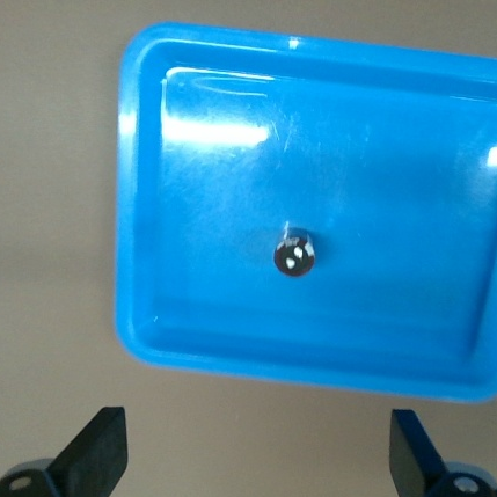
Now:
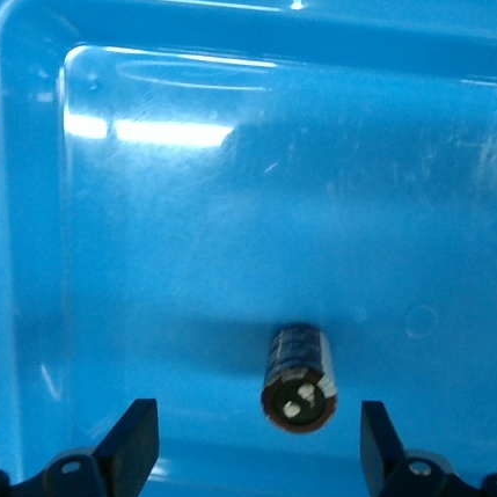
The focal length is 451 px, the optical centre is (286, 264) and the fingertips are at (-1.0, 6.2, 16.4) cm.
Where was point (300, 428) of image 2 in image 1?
[294, 273]
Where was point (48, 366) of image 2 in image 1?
[148, 251]
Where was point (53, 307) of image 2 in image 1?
[153, 217]
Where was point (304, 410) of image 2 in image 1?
[296, 263]
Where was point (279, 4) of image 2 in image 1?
[283, 48]
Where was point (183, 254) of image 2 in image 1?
[228, 186]
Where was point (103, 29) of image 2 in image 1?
[189, 59]
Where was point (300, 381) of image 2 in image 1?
[295, 246]
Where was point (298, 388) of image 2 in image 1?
[294, 249]
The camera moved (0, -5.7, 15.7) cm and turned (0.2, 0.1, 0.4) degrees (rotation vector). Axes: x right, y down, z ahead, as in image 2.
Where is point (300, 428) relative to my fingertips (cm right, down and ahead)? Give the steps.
In image 1: (294, 273)
Lens distortion: small
With the camera's turn undone = (294, 273) rotated by (-0.2, -0.1, -0.4) degrees = (293, 275)
Disparity in y = 275 - 428 = -153 px
Pixels from centre = 275 - 264 = 11 px
Depth = (focal length * move down - pixels from centre * move ahead) / disparity = (451 * (-5.7) - 11 * 15.7) / (-153) = (-2570.7 - 172.7) / (-153) = -2743.4 / (-153) = 17.9 cm
Right of the camera = (x - centre x) * depth / focal length = (300 - 286) * 17.9 / 451 = 0.6 cm
Down from the camera = (y - centre y) * depth / focal length = (428 - 264) * 17.9 / 451 = 6.5 cm
From the fingertips = (right, down, depth) - fingertips = (0.6, 6.5, 17.9) - (-1.0, 6.2, 16.4) = (1.6, 0.3, 1.5) cm
Would closing now pinch that exact spot? maybe
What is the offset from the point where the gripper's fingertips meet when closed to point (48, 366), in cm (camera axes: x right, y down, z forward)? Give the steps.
In image 1: (148, 251)
Lens distortion: small
With the camera's turn undone = (148, 251) rotated by (-0.2, -0.1, -0.4) degrees = (147, 254)
Disparity in y = 254 - 366 = -112 px
Pixels from centre = 254 - 264 = -10 px
Depth = (focal length * move down - pixels from centre * move ahead) / disparity = (451 * (-5.7) - (-10) * 15.7) / (-112) = (-2570.7 - (-157)) / (-112) = -2413.7 / (-112) = 21.6 cm
Right of the camera ≈ -11.6 cm
Down from the camera ≈ 4.9 cm
From the fingertips = (right, down, depth) - fingertips = (-11.6, 4.9, 21.6) - (-1.0, 6.2, 16.4) = (-10.6, -1.3, 5.2) cm
Would closing now pinch that exact spot? no
